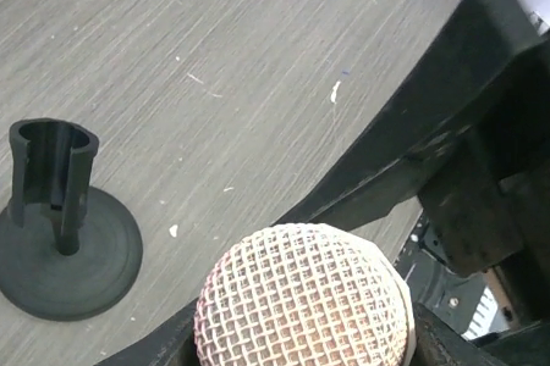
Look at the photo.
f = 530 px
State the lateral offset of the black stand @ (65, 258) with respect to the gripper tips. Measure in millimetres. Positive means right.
-189
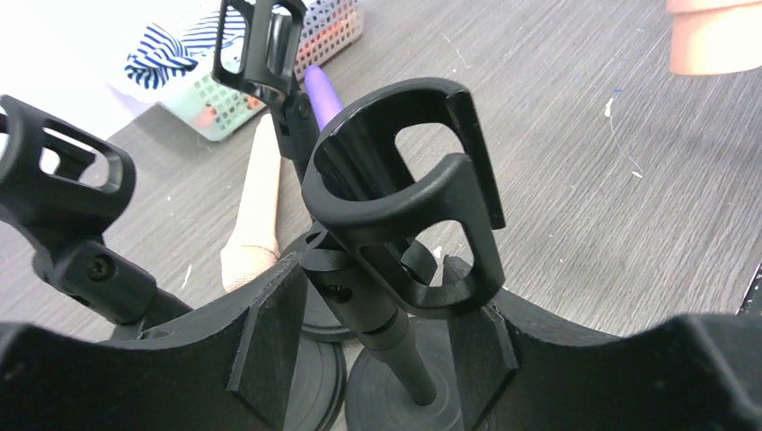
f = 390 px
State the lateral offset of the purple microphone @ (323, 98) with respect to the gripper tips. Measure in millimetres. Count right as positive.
-63
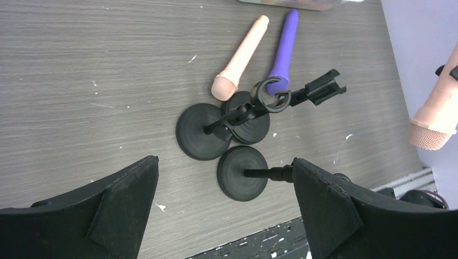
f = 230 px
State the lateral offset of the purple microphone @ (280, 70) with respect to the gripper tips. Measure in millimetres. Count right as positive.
115
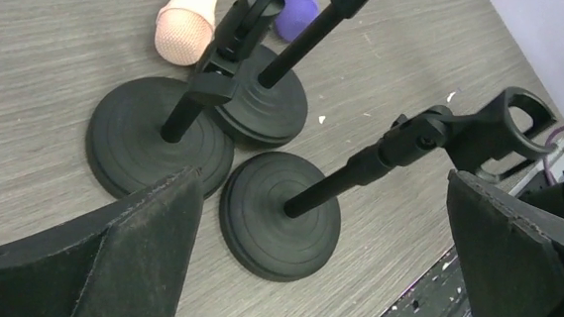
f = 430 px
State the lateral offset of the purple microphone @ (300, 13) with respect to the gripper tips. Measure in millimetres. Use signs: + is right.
-28
